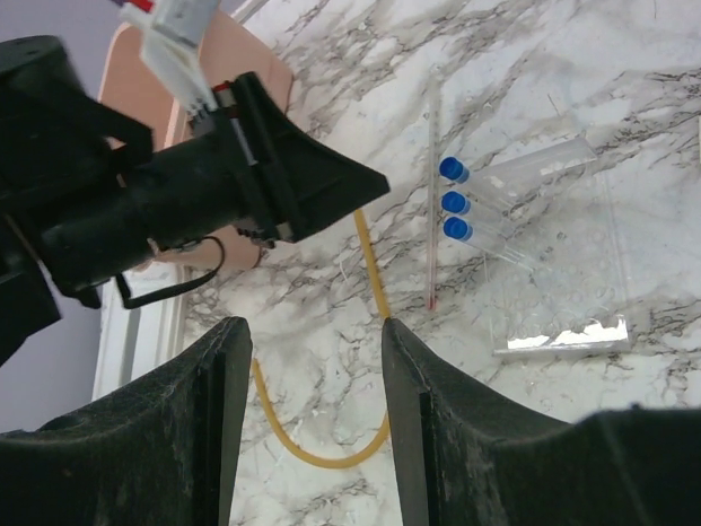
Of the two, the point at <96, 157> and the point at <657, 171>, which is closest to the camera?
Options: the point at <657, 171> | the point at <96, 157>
the point at <96, 157>
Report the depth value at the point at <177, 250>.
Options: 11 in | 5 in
11 in
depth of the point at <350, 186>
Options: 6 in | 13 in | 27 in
13 in
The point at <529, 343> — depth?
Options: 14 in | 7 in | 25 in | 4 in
14 in
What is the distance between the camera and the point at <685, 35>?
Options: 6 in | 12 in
12 in
